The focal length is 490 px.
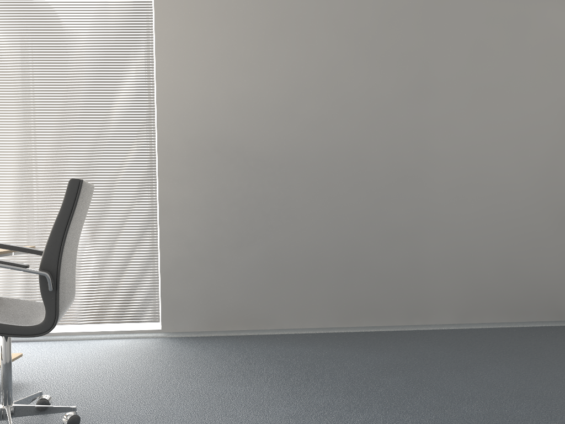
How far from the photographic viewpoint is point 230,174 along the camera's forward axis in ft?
11.6

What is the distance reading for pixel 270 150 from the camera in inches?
140

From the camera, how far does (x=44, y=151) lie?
3558mm

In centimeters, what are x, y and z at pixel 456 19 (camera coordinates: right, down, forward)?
(127, -141, 359)

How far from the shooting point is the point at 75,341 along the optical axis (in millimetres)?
3452

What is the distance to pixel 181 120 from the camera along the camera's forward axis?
3.52 metres

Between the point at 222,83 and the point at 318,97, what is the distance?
0.70 metres

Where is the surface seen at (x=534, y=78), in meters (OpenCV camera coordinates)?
(1.87, -0.99, 3.62)

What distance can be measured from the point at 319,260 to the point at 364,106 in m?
1.17

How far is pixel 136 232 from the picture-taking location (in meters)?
3.59

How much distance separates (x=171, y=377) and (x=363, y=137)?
6.83 feet

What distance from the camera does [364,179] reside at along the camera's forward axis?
3.58 meters

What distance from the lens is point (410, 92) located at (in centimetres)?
359

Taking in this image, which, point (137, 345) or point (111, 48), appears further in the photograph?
point (111, 48)

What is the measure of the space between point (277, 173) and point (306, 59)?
0.86 m

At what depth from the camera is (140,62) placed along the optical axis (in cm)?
358

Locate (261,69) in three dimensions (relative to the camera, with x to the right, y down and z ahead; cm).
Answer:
(-15, -103, 354)

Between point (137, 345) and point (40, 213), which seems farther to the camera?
point (40, 213)

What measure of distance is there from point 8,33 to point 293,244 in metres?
2.57

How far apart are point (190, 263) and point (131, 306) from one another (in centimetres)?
55
